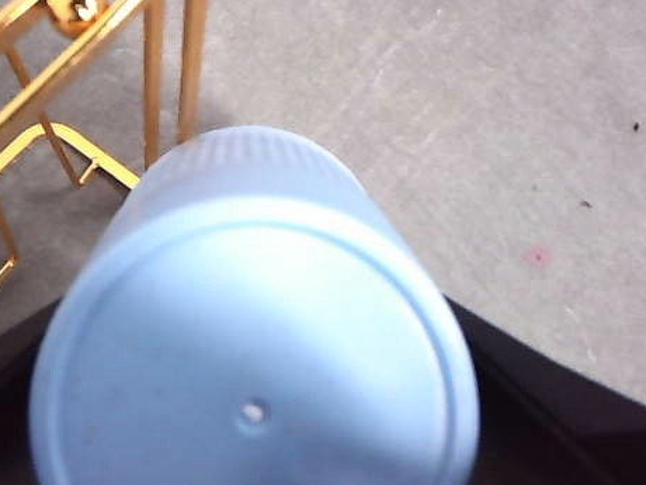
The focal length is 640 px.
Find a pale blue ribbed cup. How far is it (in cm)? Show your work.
Location: (253, 353)
Endpoints: (52, 321), (454, 321)
Apparent size = 454 - 52 = 402 px
Real size ≈ 5.4 cm
Distance = focal length · real size / apparent size = 640 · 5.4 / 402 = 8.6 cm
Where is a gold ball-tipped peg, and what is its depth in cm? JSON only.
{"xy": [75, 2], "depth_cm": 10.9}
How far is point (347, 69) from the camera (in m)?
0.307
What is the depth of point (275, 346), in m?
0.083
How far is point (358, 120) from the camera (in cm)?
29.8
